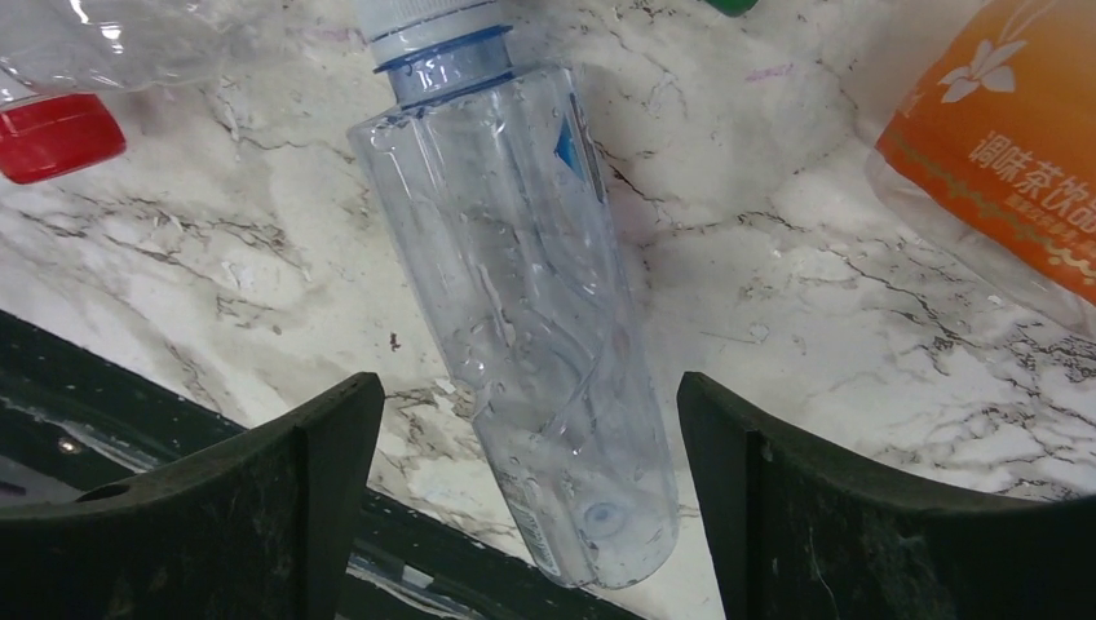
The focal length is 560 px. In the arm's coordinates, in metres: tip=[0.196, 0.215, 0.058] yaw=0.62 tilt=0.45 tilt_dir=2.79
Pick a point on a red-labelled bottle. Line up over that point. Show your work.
Red-labelled bottle: pixel (62, 136)
Where the gripper would land: (526, 382)
Error right in the image: about -0.136 m
Error up in the image: about 0.057 m
Image right, in the arm's axes = (cos(yaw), sin(yaw)) = (cos(0.62), sin(0.62)) = (0.814, 0.581)
Image up, in the arm's axes = (-sin(yaw), cos(yaw)) = (-0.581, 0.814)
Move = error right * image right + error up * image up = -0.136 * (0.814, 0.581) + 0.057 * (-0.581, 0.814) = (-0.144, -0.033) m
Target = tip + move = (0.196, 0.215) + (-0.144, -0.033) = (0.052, 0.182) m
Length of the move = sqrt((-0.144)^2 + (-0.033)^2) = 0.148 m
Lined up before the move (within 0.02 m)? 0.148 >= 0.02, so no
